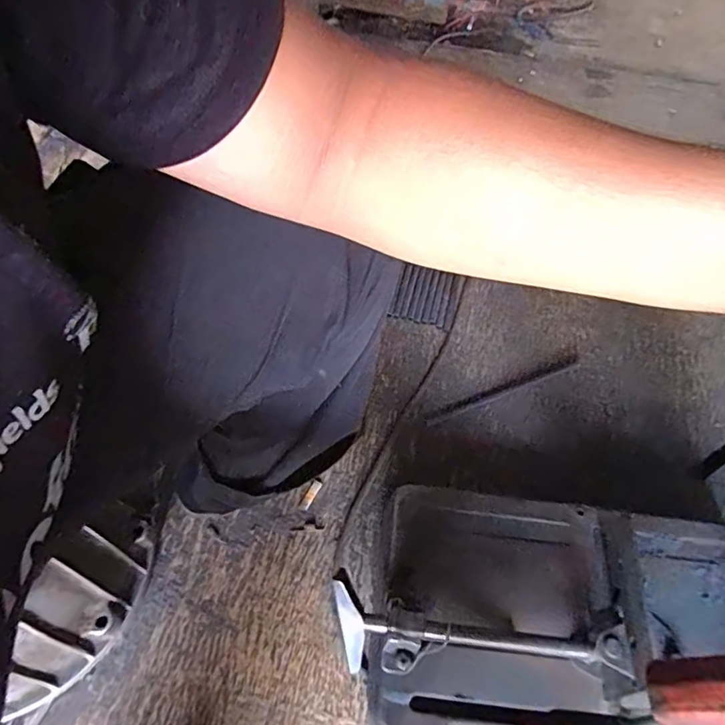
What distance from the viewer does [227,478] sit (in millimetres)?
543

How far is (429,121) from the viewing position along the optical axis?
236mm

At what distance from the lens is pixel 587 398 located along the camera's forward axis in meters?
0.784

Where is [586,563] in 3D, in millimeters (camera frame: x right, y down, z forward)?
(249, 224, 570)

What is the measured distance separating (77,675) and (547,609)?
0.501m

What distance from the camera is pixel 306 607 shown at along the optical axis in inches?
23.55

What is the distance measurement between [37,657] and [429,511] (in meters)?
0.420

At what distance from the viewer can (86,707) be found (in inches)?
20.72

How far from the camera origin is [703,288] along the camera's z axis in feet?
0.688

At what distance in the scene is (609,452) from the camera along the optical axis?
2.410ft

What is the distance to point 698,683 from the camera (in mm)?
224

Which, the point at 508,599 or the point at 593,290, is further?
the point at 508,599

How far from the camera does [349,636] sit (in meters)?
0.494

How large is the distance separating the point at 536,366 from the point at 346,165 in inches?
24.99

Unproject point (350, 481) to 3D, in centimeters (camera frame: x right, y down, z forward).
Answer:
(-1.6, 15.9, 68.6)

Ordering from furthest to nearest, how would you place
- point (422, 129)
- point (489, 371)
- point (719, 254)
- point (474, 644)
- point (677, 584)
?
point (489, 371) → point (677, 584) → point (474, 644) → point (422, 129) → point (719, 254)

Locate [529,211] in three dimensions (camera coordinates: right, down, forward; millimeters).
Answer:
(74, -67, 227)

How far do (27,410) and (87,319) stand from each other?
0.044 m

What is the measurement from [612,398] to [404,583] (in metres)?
0.452

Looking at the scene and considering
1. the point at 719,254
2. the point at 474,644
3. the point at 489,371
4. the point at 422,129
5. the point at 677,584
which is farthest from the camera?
the point at 489,371

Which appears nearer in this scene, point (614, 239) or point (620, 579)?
point (614, 239)

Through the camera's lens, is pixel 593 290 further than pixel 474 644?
No

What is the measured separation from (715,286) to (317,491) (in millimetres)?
549
